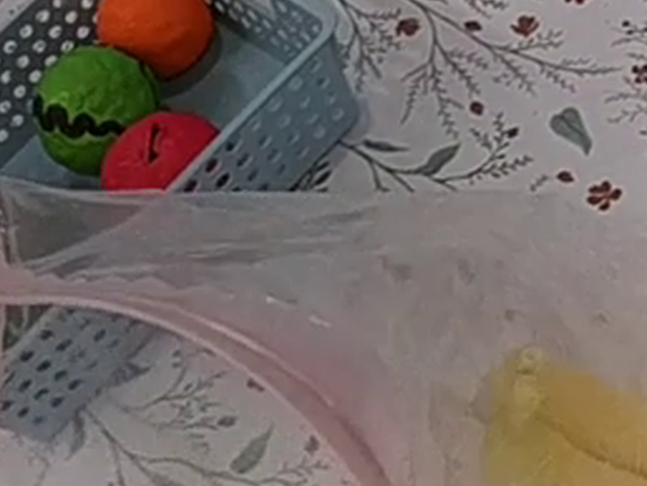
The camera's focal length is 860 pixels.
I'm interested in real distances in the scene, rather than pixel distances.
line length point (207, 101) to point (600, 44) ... 0.247 meters
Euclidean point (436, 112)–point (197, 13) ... 0.165 meters
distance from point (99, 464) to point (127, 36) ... 0.256 meters
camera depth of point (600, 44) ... 0.470 meters
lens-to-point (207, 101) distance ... 0.541 meters
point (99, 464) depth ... 0.450 meters
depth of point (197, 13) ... 0.523 meters
